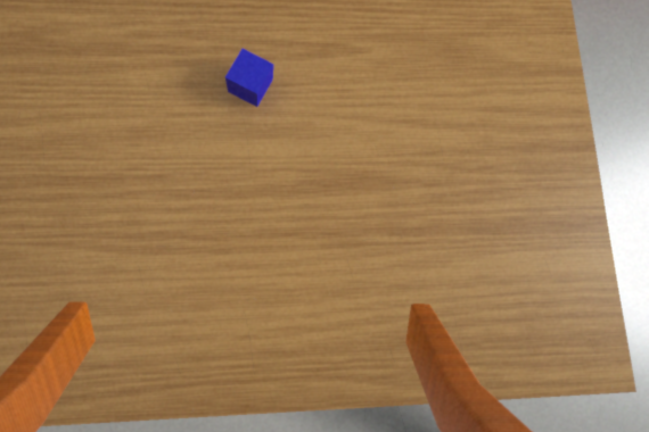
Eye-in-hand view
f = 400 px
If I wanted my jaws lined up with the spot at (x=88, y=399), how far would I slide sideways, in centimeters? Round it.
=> left by 13 centimeters
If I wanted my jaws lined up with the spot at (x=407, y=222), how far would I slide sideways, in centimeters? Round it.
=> right by 11 centimeters
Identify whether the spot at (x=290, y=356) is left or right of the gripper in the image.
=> right
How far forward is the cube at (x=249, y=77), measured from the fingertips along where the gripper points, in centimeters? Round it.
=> 23 centimeters
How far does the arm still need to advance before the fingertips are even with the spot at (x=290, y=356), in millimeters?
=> 150 millimeters
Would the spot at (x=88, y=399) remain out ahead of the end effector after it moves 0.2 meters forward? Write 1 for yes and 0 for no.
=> 0
